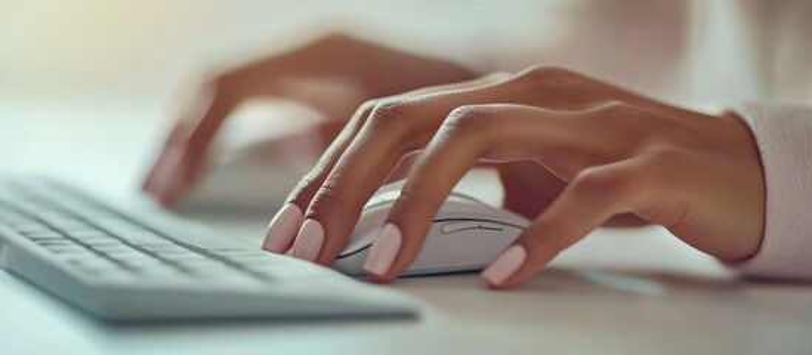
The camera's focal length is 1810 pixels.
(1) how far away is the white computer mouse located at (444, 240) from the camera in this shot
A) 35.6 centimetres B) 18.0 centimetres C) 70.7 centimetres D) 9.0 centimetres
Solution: C
